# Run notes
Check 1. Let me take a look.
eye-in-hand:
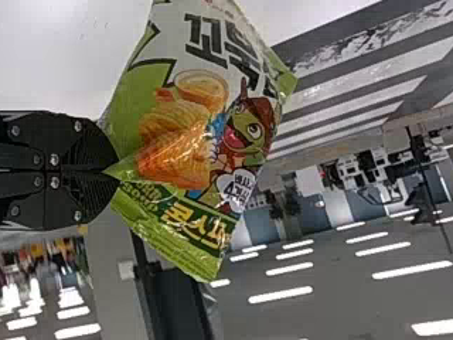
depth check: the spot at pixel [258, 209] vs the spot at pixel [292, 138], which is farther The spot at pixel [258, 209].
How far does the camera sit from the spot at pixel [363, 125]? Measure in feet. 18.0 ft.
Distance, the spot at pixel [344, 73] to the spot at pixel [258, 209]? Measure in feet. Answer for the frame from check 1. 39.5 ft.
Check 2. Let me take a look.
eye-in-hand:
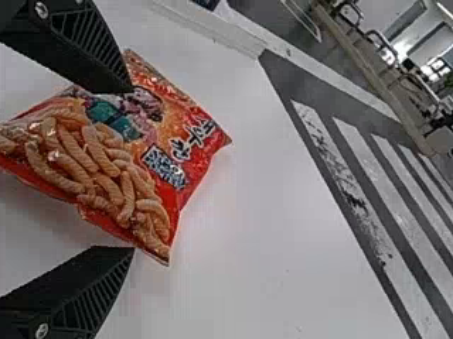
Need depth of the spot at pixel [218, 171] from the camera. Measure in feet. 1.3 ft.
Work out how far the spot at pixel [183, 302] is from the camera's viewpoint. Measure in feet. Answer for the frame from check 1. 4.9 ft.
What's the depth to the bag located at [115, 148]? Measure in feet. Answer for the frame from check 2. 0.8 ft.
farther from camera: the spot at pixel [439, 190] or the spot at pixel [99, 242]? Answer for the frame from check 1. The spot at pixel [439, 190].
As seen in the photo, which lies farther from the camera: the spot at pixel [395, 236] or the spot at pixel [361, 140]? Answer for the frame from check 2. The spot at pixel [361, 140].
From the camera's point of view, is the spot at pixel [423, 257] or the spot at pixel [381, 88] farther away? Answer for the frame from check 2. The spot at pixel [381, 88].
